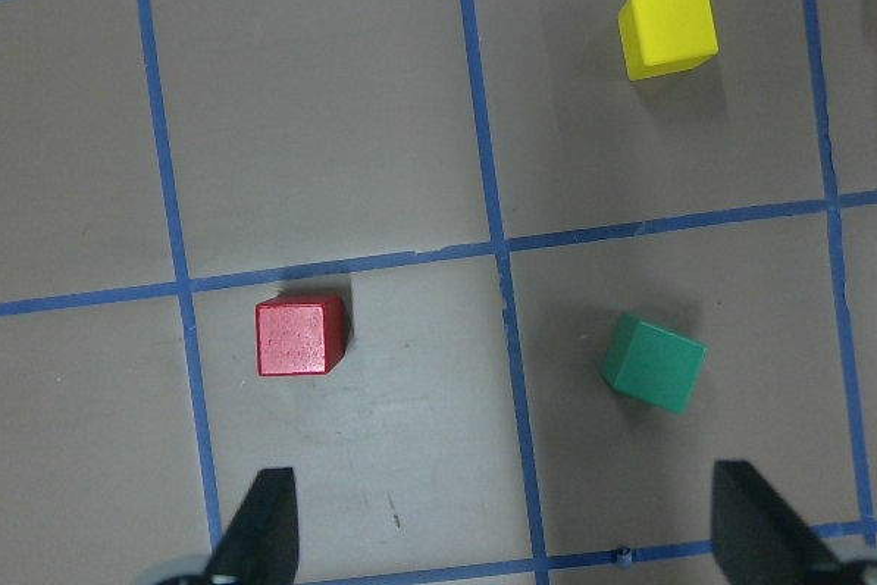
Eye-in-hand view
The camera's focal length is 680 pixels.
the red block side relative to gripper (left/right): left
